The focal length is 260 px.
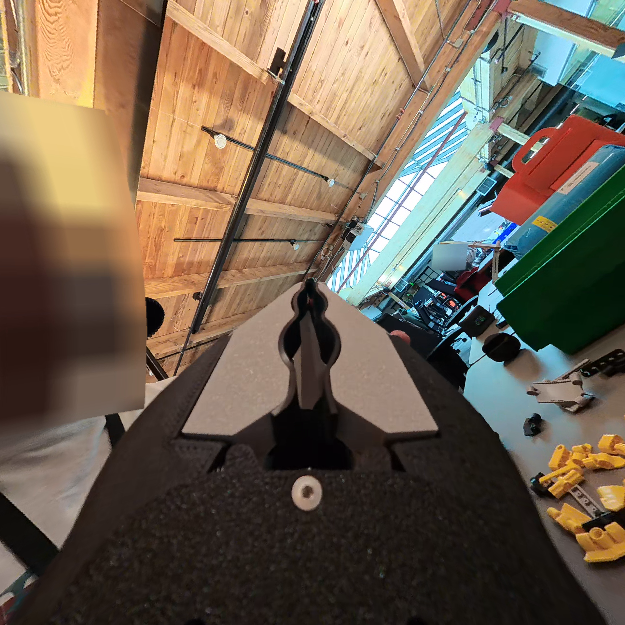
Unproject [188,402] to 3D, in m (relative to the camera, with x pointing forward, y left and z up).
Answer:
(0.071, 0.034, -0.025)

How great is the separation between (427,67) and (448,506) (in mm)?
5985

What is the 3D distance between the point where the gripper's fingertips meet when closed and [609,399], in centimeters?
28.5

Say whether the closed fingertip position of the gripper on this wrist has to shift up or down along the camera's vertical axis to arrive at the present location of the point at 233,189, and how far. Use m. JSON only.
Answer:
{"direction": "up", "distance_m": 1.508}

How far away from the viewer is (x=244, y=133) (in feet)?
9.353

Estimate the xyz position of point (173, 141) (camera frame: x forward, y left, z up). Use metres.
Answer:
(2.421, 1.288, 1.577)

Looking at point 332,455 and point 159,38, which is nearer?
point 332,455

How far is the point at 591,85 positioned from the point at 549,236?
6752 mm

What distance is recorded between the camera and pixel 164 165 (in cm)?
250.6

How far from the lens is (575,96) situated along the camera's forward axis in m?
4.795

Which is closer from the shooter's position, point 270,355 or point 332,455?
point 270,355

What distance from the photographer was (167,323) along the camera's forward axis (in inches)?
155.60

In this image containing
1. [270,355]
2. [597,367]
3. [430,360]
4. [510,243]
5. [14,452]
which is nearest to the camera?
[270,355]

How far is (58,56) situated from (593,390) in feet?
7.581

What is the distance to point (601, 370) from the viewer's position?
25.5cm

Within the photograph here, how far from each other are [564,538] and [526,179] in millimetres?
1248

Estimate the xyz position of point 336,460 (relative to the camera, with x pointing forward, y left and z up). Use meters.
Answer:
(0.169, -0.015, -0.095)

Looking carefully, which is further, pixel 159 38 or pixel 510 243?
pixel 159 38

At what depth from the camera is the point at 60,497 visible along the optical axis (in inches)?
8.52

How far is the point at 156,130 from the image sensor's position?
226.2 centimetres

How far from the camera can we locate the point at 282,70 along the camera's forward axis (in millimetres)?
2282

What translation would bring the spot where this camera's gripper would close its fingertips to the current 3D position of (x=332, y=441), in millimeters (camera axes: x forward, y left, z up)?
(11, -13, -95)

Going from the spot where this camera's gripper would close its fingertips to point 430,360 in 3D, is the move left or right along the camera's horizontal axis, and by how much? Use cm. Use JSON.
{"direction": "right", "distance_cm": 49.6}

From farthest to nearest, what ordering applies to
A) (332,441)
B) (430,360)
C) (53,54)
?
1. (53,54)
2. (430,360)
3. (332,441)

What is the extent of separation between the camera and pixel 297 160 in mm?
3674

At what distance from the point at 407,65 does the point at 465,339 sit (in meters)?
4.287

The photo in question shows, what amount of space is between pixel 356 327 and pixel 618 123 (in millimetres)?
7087
